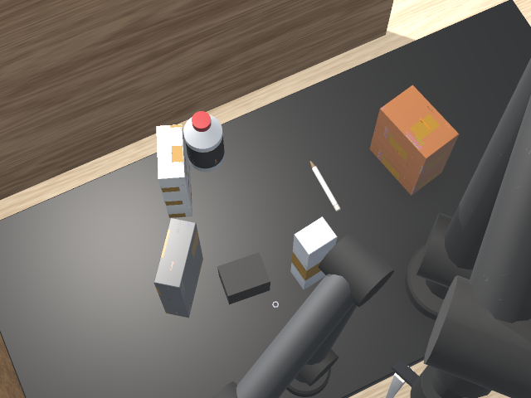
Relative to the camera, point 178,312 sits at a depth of 1.45 metres.
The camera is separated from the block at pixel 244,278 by 1.44 metres.
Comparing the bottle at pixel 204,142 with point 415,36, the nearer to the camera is the bottle at pixel 204,142.
